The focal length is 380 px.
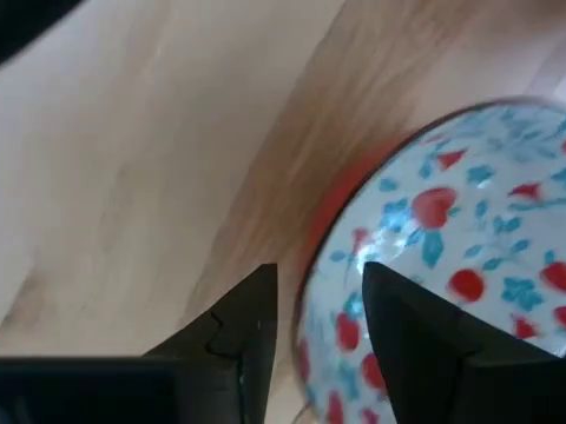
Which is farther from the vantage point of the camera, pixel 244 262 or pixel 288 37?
pixel 244 262

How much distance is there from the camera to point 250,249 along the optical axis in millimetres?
147

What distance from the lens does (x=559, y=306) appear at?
0.141m

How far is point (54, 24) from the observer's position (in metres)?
0.105

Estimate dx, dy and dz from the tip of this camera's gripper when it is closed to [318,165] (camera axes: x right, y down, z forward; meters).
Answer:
(0.002, -0.038, 0.035)

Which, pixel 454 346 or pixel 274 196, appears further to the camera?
pixel 274 196

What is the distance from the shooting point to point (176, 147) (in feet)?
0.414

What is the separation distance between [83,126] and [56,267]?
0.159 feet

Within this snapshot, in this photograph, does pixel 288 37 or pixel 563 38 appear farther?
pixel 563 38

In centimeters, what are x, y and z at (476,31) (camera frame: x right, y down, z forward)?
(7.5, -7.0, 14.5)

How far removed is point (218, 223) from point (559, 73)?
16.1cm

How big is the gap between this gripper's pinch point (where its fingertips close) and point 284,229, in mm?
43

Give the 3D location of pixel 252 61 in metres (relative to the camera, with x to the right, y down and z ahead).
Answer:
(-0.010, -0.049, 0.124)

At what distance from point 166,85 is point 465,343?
0.107 meters

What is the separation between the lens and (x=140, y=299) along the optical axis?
5.53 inches

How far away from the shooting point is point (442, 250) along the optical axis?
0.163m

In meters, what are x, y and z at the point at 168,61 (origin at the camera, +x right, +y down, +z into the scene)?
(-0.035, -0.046, 0.117)

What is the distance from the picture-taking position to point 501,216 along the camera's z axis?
14.9 centimetres

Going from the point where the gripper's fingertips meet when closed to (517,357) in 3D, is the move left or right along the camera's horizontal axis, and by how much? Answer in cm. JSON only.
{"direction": "right", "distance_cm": 2.3}

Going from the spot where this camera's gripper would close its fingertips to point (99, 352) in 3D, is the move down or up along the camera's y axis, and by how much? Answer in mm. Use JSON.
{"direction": "down", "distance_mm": 33}

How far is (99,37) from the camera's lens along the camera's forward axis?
110mm

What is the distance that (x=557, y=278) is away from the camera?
0.461 feet

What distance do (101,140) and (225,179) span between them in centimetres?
4.1

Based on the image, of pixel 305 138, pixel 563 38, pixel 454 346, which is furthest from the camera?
pixel 563 38

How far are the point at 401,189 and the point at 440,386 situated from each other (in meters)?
0.092

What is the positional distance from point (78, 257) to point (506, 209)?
158mm

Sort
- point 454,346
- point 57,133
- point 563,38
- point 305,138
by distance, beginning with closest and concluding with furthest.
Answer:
point 454,346
point 57,133
point 305,138
point 563,38
